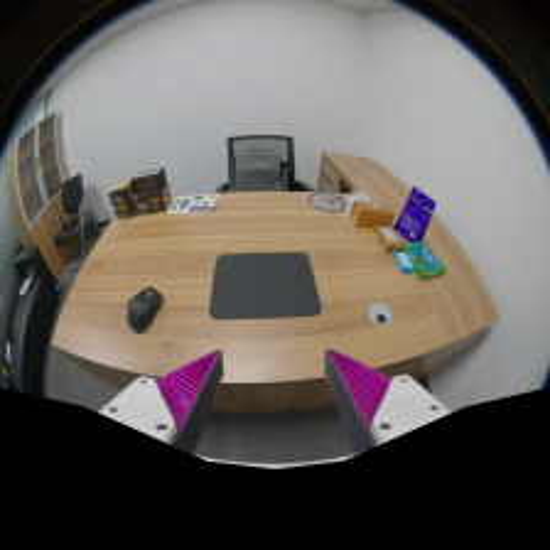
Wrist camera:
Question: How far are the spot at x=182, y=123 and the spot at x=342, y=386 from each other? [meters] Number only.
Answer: 2.048

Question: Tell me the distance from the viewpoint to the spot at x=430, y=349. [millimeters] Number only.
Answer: 413

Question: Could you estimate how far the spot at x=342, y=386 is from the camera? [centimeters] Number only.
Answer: 10.9

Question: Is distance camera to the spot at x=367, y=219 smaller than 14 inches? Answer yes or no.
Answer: no

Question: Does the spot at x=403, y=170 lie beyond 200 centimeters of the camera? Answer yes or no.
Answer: no

